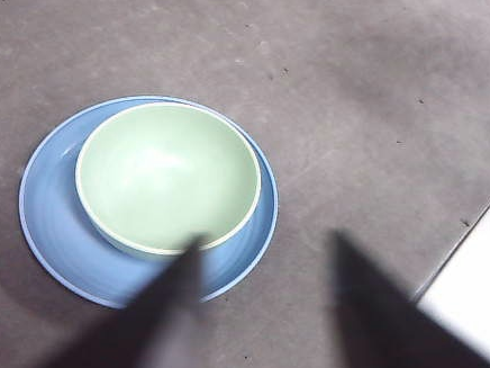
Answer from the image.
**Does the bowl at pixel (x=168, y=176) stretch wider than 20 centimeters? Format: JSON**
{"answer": false}

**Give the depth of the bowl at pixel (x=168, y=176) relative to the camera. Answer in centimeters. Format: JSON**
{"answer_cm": 44.4}

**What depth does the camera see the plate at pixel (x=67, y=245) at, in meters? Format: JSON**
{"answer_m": 0.385}

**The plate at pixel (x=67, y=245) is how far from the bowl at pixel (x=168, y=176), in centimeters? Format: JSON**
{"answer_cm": 9.7}

